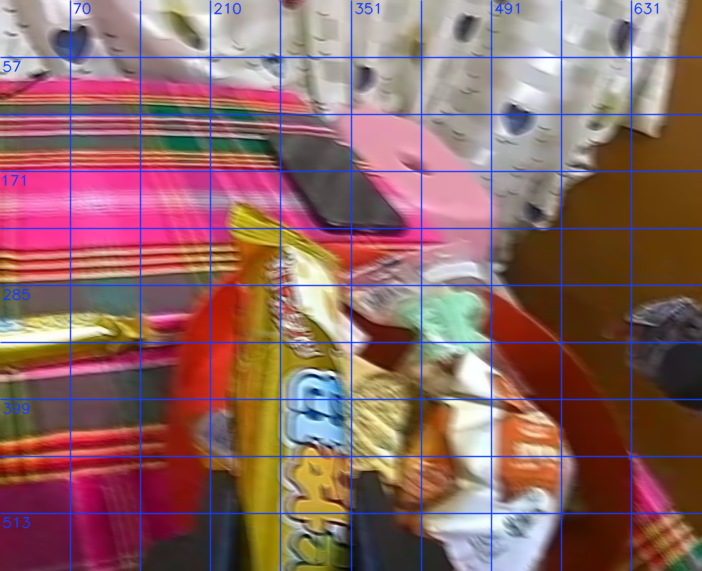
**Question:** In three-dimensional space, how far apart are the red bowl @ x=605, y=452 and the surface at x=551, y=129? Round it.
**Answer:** 77 cm

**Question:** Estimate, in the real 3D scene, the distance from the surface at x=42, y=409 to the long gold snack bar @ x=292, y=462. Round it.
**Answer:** 19 cm

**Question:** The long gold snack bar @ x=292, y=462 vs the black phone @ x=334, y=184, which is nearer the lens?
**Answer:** the long gold snack bar

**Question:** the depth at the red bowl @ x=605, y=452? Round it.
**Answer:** 28 cm

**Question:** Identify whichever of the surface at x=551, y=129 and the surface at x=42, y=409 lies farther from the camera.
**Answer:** the surface at x=551, y=129

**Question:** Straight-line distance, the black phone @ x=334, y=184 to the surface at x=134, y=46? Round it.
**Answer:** 32 cm

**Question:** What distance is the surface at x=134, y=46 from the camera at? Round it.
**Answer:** 62 cm

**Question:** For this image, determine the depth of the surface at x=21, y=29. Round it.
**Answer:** 59 cm

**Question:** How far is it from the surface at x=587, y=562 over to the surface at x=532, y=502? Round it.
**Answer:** 9 cm

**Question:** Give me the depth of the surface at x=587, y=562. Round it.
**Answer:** 23 cm

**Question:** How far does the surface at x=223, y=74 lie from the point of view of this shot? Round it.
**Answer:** 69 cm

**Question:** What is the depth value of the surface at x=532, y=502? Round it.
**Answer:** 18 cm

